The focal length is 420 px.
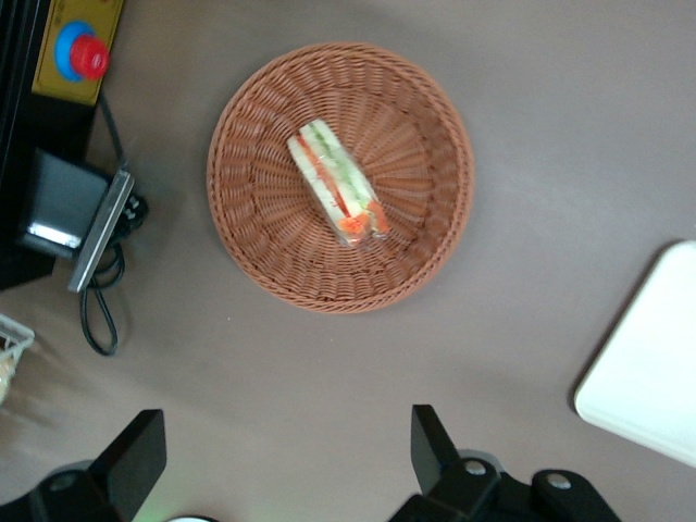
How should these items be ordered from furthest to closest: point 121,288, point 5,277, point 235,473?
1. point 235,473
2. point 121,288
3. point 5,277

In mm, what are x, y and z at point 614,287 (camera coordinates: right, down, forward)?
(334, 27, 531)

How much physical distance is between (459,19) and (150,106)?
14.70 inches

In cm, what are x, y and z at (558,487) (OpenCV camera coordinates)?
(4.7, 5.0, 9.5)

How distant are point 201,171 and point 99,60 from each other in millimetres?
150

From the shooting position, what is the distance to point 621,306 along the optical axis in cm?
53.7

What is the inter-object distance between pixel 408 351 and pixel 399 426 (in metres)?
0.115

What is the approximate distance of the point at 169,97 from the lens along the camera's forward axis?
1.644 feet

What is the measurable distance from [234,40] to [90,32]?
0.145 meters

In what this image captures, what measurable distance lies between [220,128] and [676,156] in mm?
526

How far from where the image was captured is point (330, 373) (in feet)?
1.893

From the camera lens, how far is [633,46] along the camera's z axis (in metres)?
0.467

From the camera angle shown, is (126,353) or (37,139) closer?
(37,139)

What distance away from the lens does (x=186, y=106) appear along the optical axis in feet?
1.649

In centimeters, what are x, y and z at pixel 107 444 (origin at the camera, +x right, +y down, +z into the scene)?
(-36.2, 26.4, 62.1)

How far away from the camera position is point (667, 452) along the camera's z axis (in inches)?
22.63

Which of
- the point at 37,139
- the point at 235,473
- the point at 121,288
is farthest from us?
the point at 235,473

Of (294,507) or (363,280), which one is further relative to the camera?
(294,507)

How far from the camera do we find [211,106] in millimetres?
501

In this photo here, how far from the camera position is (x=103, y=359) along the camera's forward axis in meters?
0.588

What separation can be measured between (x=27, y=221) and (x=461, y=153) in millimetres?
485

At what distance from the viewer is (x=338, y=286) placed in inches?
20.30

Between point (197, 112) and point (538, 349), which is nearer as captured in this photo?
point (197, 112)
